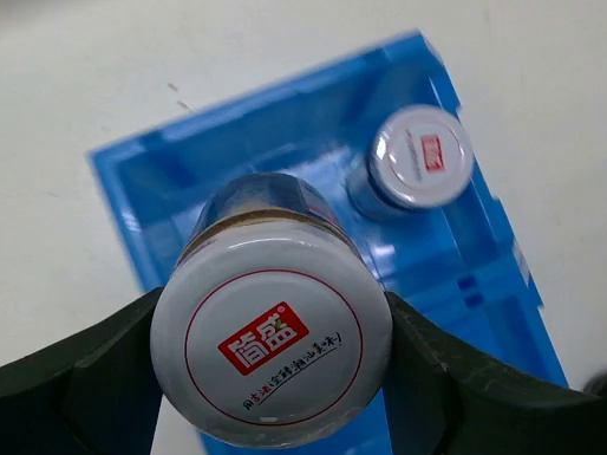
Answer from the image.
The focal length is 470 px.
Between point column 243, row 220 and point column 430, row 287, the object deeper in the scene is point column 430, row 287.
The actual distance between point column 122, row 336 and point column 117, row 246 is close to 29 centimetres.
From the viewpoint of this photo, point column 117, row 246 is 37 centimetres away.
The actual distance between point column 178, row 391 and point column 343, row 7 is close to 37 centimetres.
